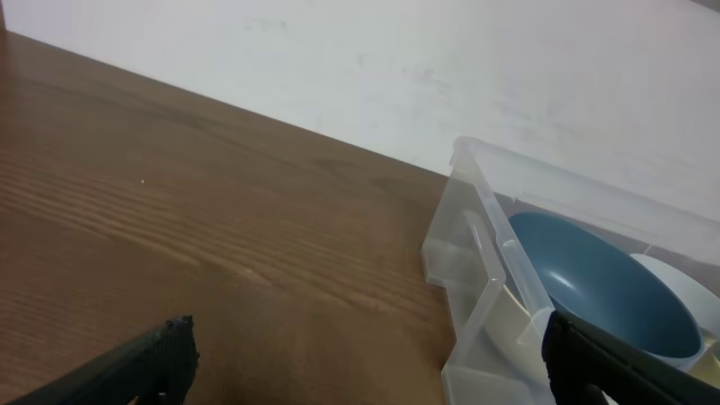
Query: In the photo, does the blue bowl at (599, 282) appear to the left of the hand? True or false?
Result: False.
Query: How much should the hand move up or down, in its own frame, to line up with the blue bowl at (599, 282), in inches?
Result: 6.3 down
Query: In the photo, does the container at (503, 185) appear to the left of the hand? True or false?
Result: False.
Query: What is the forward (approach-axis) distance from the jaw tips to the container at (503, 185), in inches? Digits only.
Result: 11.8
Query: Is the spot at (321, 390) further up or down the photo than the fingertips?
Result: Down.
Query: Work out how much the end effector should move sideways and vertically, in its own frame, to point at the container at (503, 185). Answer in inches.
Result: 6.1 right, then 3.4 down
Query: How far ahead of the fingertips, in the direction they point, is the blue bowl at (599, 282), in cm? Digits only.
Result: 22.2
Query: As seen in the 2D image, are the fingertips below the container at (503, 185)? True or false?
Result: True.
